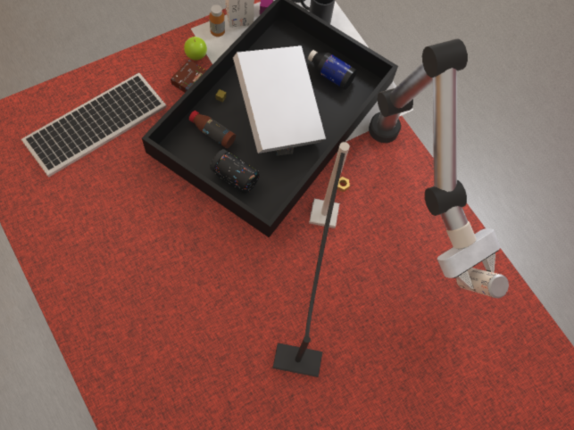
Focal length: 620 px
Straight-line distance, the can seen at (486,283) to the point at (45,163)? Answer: ~1.11 m
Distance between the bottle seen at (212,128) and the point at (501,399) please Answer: My estimate is 0.98 m.
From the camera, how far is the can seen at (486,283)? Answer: It's 1.34 m away.
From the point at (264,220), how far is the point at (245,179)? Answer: The distance is about 0.12 m.
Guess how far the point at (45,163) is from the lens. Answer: Close to 1.58 m.
